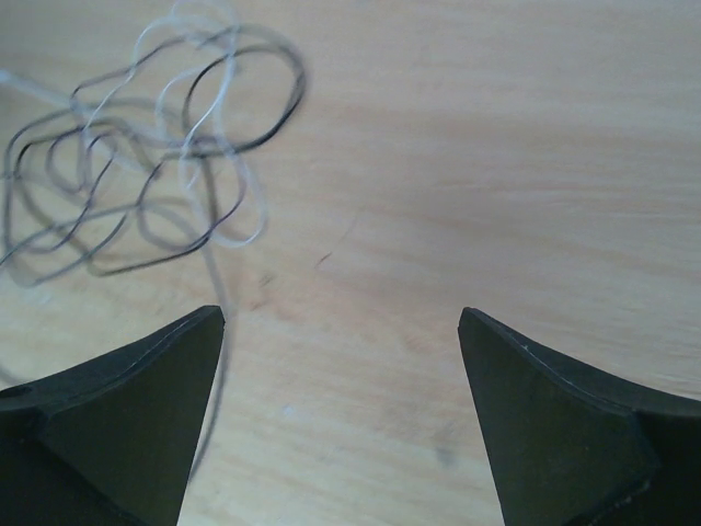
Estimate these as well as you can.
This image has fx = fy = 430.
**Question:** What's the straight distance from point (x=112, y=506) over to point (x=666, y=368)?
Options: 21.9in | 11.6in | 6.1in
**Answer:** 11.6in

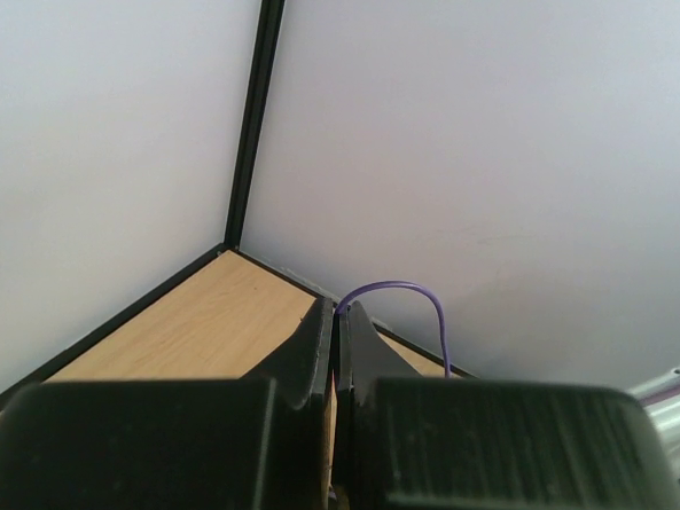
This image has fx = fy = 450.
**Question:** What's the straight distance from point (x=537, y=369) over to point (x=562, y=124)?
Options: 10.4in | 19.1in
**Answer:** 19.1in

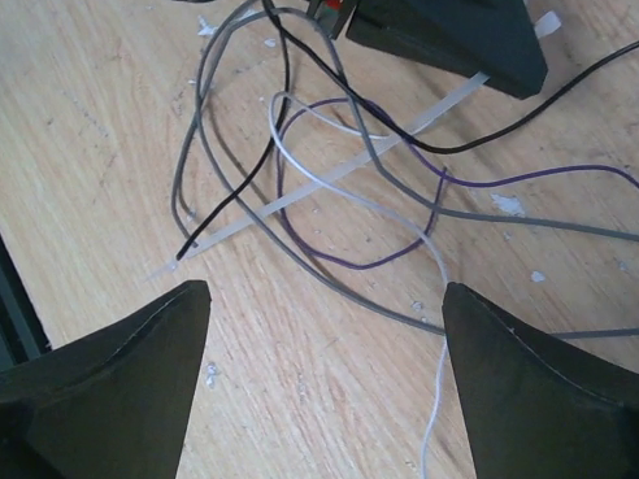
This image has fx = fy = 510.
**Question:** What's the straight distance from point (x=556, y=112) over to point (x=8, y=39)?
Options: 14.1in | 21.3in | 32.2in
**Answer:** 14.1in

